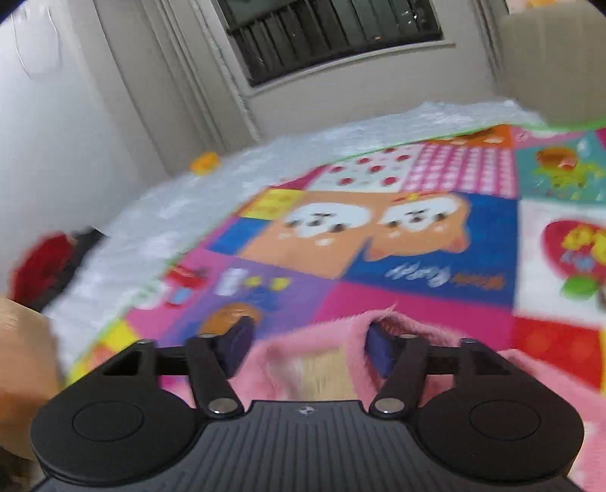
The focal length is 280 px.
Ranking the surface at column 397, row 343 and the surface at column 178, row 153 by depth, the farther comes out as the surface at column 178, row 153.
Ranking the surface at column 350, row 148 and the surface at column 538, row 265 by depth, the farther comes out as the surface at column 350, row 148.
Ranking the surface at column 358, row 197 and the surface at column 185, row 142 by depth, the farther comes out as the surface at column 185, row 142.
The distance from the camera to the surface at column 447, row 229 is 11.3 inches.
